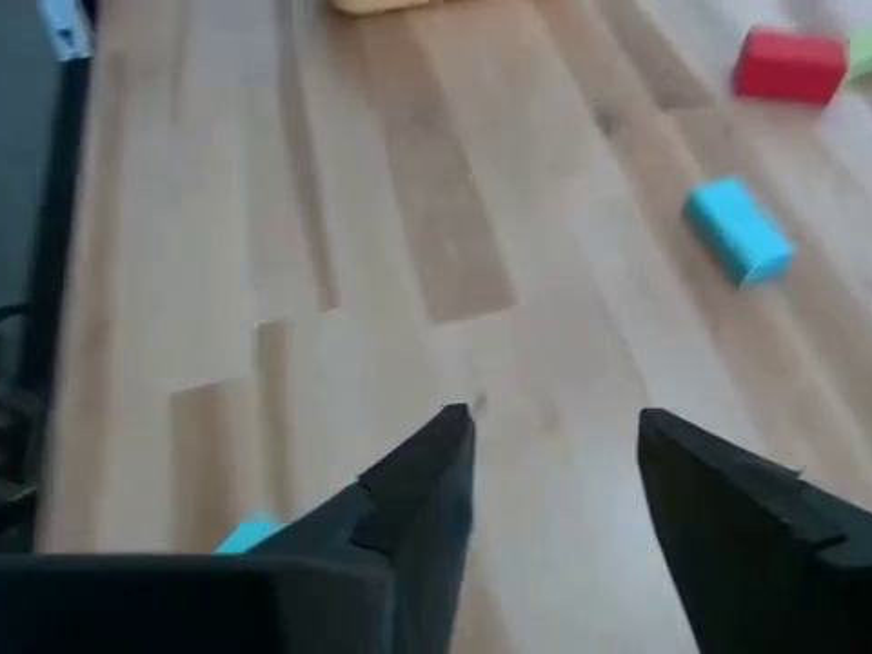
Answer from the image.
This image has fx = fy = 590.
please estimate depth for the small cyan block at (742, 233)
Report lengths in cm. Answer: I'd say 31.3cm.
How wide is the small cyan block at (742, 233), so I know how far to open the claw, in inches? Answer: Looks like 1.4in.
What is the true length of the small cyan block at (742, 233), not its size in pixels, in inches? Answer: It measures roughly 2.5in.
